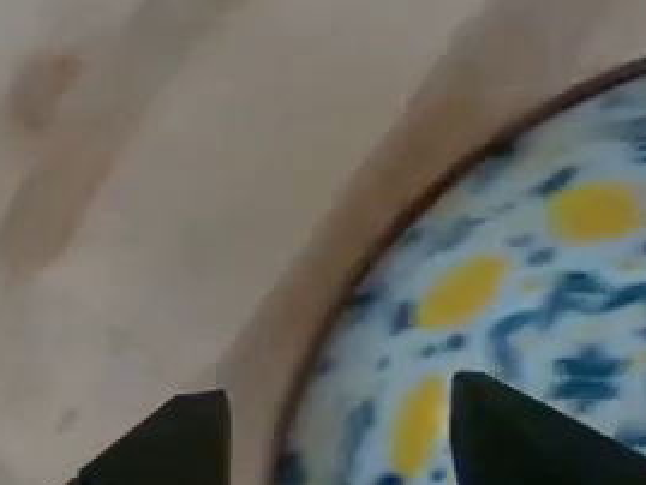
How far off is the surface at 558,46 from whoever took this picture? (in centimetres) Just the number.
15.0
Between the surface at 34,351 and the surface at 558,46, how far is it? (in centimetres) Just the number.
11.6
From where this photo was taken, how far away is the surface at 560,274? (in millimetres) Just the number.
130
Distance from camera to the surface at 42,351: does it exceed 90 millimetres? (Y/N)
Y
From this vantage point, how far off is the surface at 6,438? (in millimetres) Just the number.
153
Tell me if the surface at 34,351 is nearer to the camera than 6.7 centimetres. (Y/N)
N
